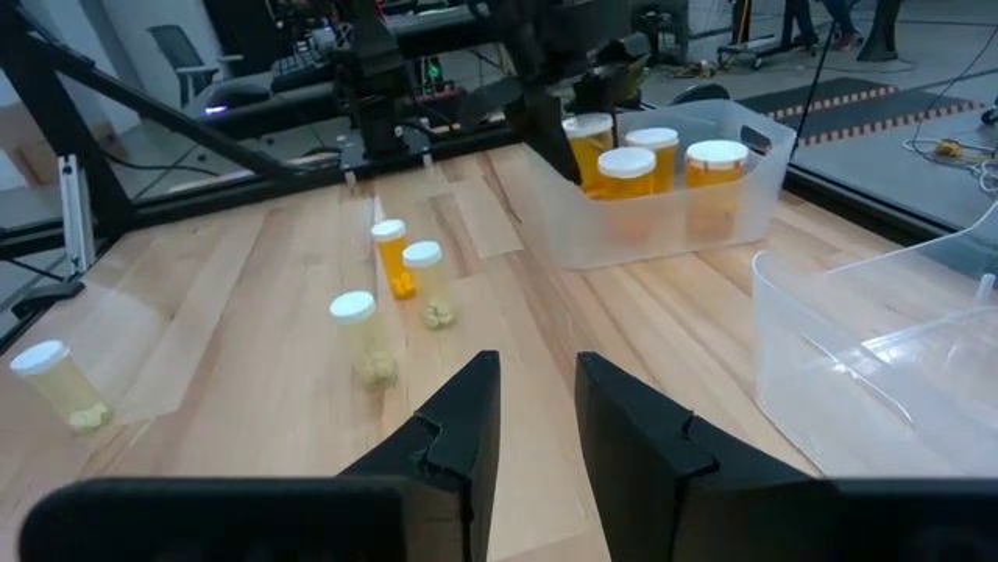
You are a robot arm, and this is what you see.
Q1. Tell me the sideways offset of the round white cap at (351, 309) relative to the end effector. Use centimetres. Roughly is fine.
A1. 9 cm left

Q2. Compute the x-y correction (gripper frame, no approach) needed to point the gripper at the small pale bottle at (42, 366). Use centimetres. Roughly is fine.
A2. 28 cm left, 9 cm down

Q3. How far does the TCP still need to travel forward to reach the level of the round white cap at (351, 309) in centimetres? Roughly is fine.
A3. 17 cm

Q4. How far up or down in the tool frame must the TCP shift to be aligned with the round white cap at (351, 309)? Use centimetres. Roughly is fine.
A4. 6 cm down

